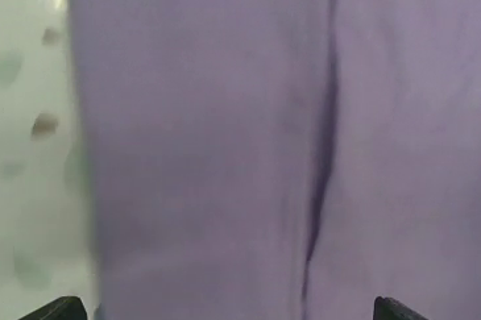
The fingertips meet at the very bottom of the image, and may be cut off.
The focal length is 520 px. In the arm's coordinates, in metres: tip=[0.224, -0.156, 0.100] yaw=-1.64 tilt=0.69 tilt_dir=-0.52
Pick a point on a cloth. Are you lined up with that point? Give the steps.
Cloth: pixel (306, 73)
Where the gripper would land if lowered vertically: (165, 233)
Offset right in the image ≈ 0.067 m
Offset up in the image ≈ 0.071 m
Image right, in the arm's axes = (cos(yaw), sin(yaw)) = (cos(-1.64), sin(-1.64)) = (-0.069, -0.998)
Image up, in the arm's axes = (-sin(yaw), cos(yaw)) = (0.998, -0.069)
Move = offset right × image right + offset up × image up = 0.067 × (-0.069, -0.998) + 0.071 × (0.998, -0.069) = (0.066, -0.072) m
Target = tip + move = (0.224, -0.156) + (0.066, -0.072) = (0.290, -0.228) m
Distance to move = √(0.066² + (-0.072)²) = 0.098 m
Lined up (within 0.02 m)? 0.098 ≥ 0.02, so no
